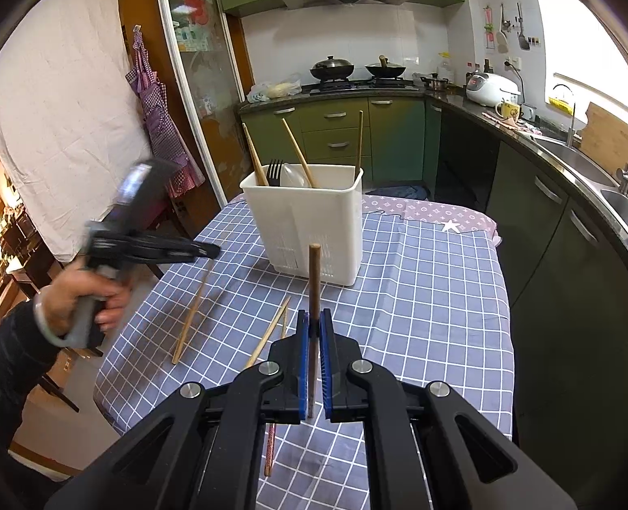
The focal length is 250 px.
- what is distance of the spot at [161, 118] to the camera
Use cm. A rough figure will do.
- ~92 cm
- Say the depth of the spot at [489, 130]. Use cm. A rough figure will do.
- ~71 cm
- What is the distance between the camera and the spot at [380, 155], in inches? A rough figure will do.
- ~65 in
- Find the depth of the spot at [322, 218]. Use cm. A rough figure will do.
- ~28 cm
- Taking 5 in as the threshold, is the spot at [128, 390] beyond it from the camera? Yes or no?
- yes
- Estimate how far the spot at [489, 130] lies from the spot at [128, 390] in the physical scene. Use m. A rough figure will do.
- ~1.27 m
